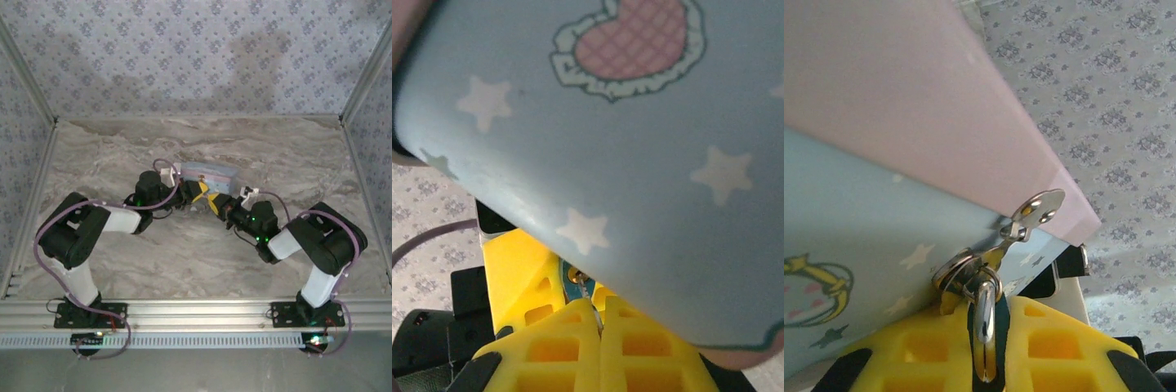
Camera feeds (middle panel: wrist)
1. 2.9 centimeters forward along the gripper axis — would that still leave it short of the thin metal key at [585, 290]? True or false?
false
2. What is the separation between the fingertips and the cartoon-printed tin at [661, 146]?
68 millimeters
